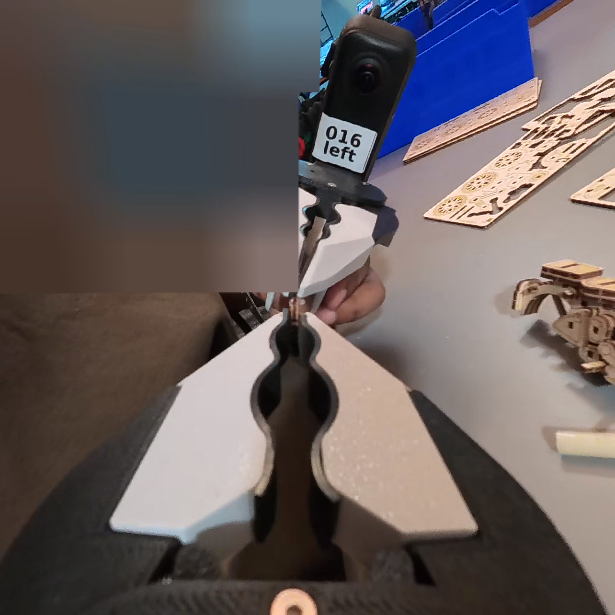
the spot at column 274, row 401 or the spot at column 567, row 5 nearer to camera
the spot at column 274, row 401

the depth at the spot at column 149, row 532?
59 mm

What is the depth separation between the spot at column 467, row 507 and the spot at column 448, row 210, the farther of the two?
327 mm

Estimate depth: the spot at column 465, row 394.
212 mm

Range to the spot at column 53, row 323?
185 mm

